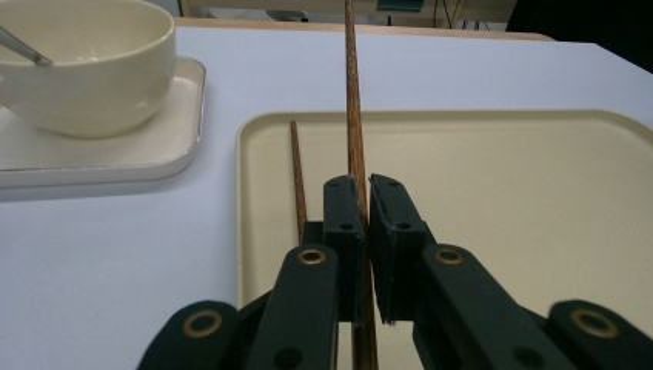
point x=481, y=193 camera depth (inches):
9.3
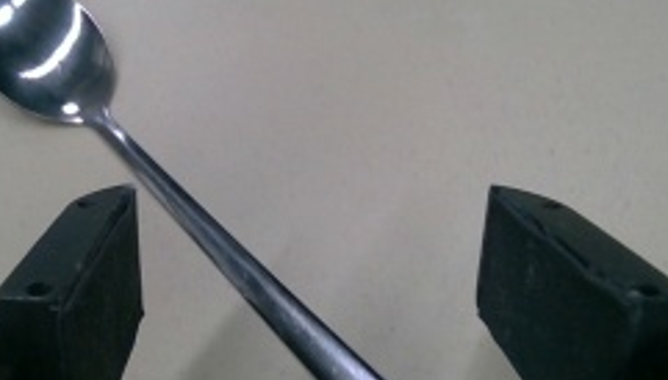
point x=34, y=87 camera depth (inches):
6.4
